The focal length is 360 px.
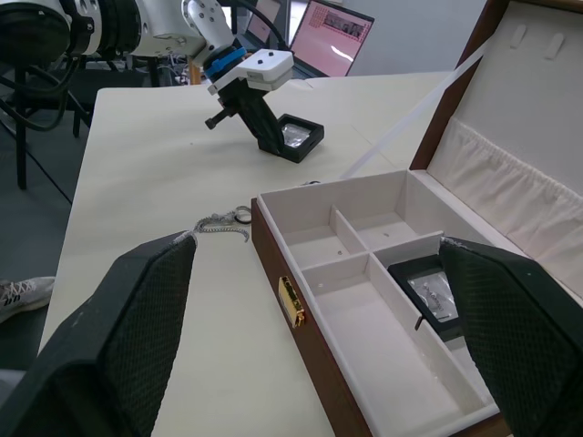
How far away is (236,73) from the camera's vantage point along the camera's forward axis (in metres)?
0.400

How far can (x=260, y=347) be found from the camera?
0.856ft

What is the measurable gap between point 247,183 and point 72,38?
218mm

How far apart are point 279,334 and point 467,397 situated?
5.18 inches

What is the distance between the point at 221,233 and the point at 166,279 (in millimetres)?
282

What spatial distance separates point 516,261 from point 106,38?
0.392 m

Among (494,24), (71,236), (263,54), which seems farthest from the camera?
(263,54)

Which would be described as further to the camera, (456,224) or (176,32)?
(176,32)

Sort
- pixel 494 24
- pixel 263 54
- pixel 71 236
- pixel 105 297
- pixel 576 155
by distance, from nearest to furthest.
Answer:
pixel 105 297 < pixel 576 155 < pixel 494 24 < pixel 71 236 < pixel 263 54

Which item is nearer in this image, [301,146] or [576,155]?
[576,155]

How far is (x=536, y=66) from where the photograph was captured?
0.272 m

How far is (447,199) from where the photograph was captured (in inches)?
13.00

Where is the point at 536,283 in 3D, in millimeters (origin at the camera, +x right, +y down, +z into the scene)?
(48, 13, 69)

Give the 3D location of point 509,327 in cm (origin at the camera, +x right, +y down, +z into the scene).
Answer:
(4.5, 2.2, 7.2)

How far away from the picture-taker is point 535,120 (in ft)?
0.897

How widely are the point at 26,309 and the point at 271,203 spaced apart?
3.706 feet

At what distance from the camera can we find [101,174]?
42.5 centimetres

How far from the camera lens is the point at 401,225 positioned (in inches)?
14.51

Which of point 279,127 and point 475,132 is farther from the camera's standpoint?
point 279,127

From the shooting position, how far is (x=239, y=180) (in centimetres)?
43.1

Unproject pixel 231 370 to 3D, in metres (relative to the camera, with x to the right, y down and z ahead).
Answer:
(-0.041, 0.105, 0.246)

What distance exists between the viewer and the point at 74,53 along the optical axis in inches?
12.76

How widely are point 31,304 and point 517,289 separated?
1.338 meters
